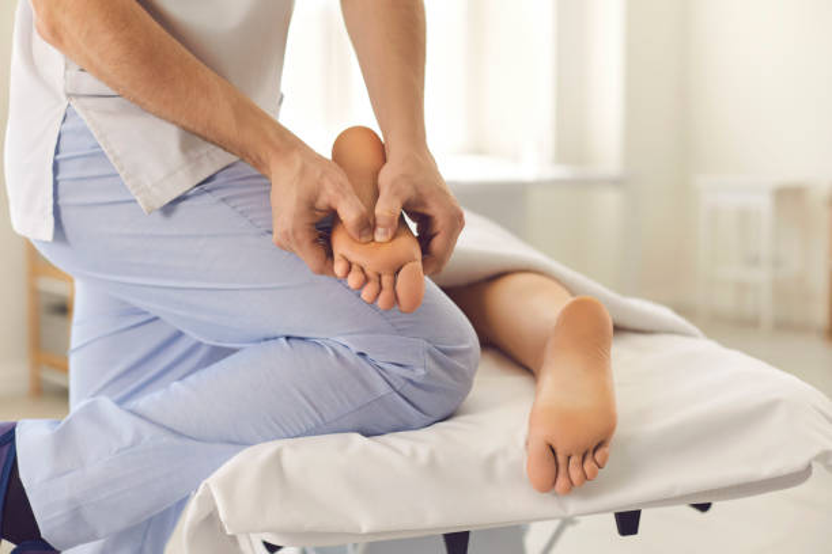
wondering how long the white stool is
(in m) Roughly is fine. Answer: 0.5 m
